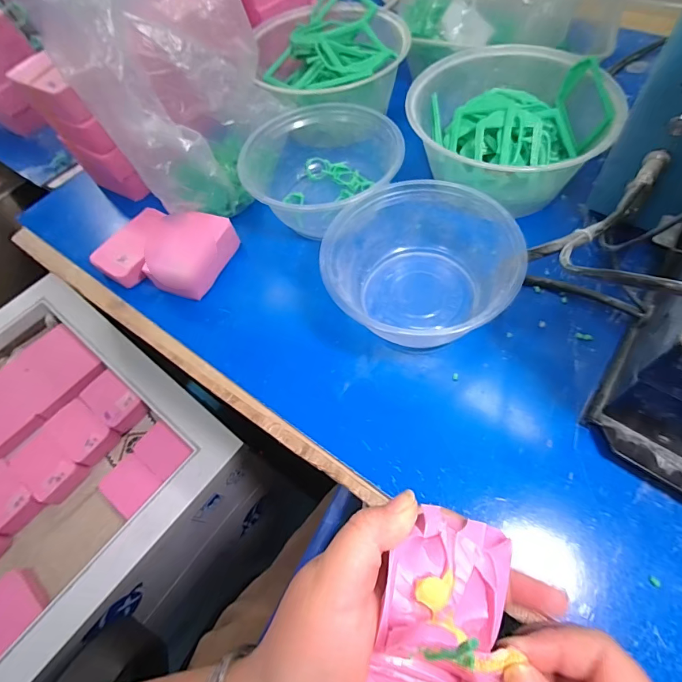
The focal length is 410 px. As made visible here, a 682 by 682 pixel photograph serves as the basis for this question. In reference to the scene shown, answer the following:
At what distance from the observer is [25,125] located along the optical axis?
0.508 m

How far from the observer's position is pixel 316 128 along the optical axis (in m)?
0.404

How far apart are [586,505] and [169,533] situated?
373 mm

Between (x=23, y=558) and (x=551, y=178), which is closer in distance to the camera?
(x=551, y=178)

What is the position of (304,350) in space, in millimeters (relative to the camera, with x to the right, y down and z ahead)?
(-26, 6, 316)

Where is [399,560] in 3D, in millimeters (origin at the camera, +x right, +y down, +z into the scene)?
(26, 93, 180)

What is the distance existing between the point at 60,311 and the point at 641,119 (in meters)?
0.673

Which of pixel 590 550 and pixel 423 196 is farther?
pixel 423 196

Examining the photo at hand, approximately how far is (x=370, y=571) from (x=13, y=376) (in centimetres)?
57.0

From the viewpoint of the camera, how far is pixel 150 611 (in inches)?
19.34

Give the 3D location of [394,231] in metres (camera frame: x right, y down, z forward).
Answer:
(0.045, -0.091, 0.329)

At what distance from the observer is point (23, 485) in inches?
18.95

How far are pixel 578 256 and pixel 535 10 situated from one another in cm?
22.7

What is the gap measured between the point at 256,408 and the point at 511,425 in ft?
0.577

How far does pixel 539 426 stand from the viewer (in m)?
0.265

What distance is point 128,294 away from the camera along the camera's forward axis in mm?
364

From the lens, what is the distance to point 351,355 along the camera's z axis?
307 millimetres

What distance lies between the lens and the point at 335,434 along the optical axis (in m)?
0.283

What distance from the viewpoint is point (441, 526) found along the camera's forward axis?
0.183 meters

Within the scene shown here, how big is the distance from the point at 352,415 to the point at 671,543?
19.8cm

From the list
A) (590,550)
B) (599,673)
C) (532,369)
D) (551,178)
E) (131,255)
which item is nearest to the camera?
(599,673)

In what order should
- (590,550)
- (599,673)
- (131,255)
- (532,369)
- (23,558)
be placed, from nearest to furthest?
(599,673), (590,550), (532,369), (131,255), (23,558)

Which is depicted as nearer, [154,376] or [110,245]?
[110,245]
